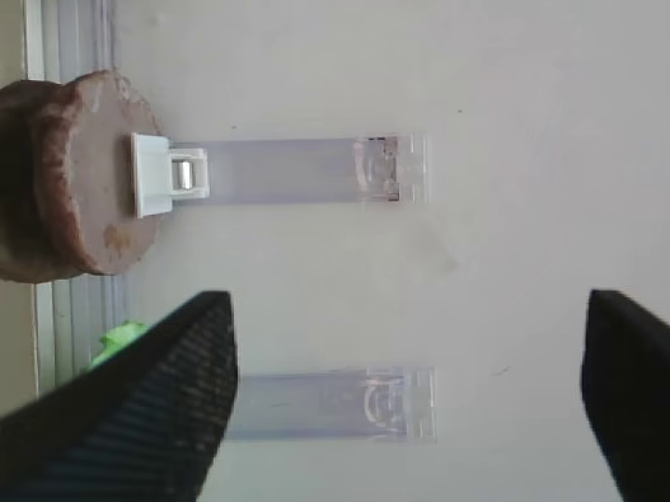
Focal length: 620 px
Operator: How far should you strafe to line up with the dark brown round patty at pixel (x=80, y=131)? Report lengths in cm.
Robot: About 12.9 cm to the left.
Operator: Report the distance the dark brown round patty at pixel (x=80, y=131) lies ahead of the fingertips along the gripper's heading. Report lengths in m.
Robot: That'd be 0.136 m.
